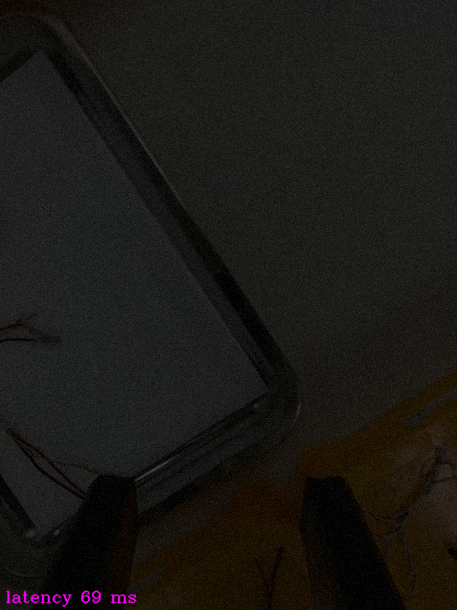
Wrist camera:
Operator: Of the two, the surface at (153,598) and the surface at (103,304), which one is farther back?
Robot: surface at (103,304)
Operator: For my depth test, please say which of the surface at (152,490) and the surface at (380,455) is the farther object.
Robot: surface at (152,490)
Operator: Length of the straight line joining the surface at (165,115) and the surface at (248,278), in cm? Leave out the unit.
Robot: 13.5
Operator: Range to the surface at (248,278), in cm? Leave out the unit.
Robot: 28.3
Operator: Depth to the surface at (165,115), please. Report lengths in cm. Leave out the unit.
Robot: 27.6
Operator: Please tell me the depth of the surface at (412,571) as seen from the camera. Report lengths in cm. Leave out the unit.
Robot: 29.3
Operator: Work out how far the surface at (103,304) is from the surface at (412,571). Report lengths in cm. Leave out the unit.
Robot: 31.8
